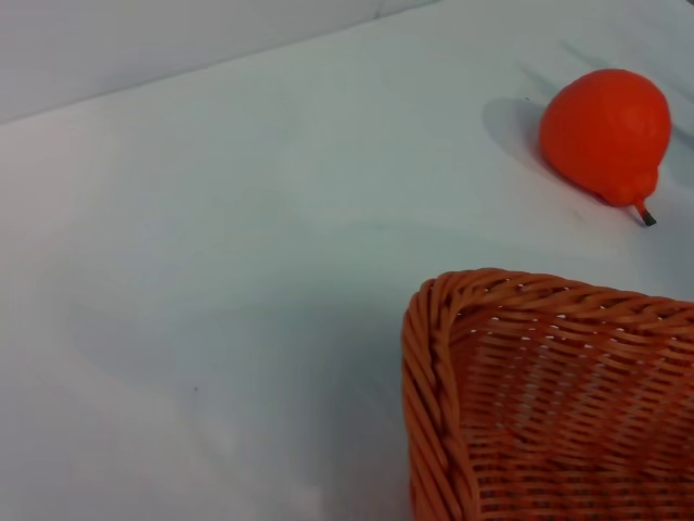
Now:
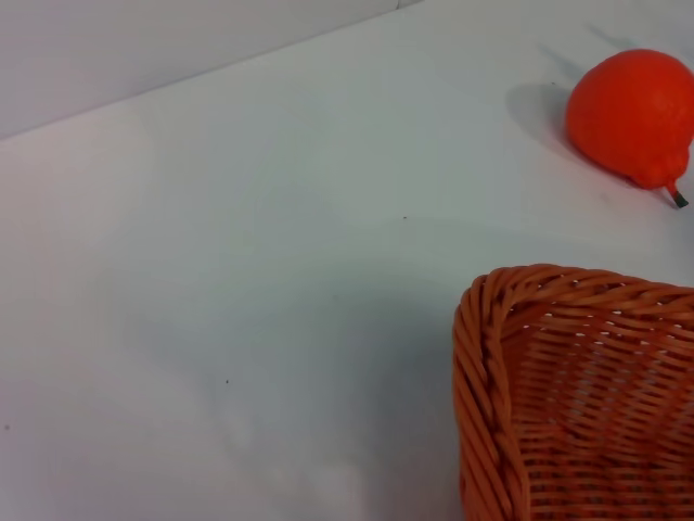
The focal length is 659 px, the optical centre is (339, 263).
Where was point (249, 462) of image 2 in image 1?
[213, 473]
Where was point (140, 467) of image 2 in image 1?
[99, 475]
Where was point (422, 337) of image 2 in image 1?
[392, 347]
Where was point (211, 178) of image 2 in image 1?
[183, 180]
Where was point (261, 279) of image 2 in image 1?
[232, 285]
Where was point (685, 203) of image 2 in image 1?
[653, 222]
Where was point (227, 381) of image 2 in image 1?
[192, 388]
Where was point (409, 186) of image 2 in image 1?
[383, 195]
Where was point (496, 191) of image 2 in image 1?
[469, 204]
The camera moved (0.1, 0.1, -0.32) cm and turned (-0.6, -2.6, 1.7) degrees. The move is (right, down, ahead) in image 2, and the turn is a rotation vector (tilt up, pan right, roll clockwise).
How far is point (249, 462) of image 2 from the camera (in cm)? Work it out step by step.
In image 1: (213, 473)
Lens distortion: small
With the camera's turn undone = (213, 473) rotated by (0.6, 2.6, -1.7) degrees = (250, 467)
Parallax in y = 467 - 462 = 5 px, too small to triangulate
Estimated depth ~ 28.1 cm
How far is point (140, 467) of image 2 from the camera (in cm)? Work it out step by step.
In image 1: (99, 475)
Lens distortion: small
With the camera's turn undone = (99, 475) rotated by (0.6, 2.6, -1.7) degrees = (139, 471)
Parallax in y = 471 - 467 = 4 px, too small to triangulate
Estimated depth ~ 27.2 cm
